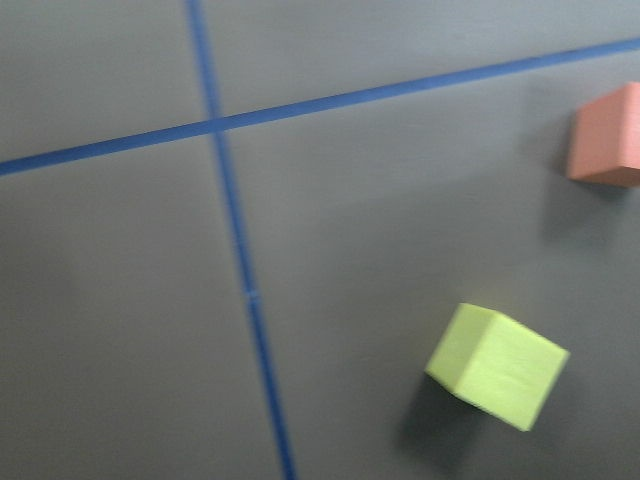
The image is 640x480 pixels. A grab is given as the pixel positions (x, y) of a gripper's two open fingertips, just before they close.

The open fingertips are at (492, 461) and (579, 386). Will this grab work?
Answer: No

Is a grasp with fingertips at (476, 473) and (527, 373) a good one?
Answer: No

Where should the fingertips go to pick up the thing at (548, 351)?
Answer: [[467, 411], [515, 310]]

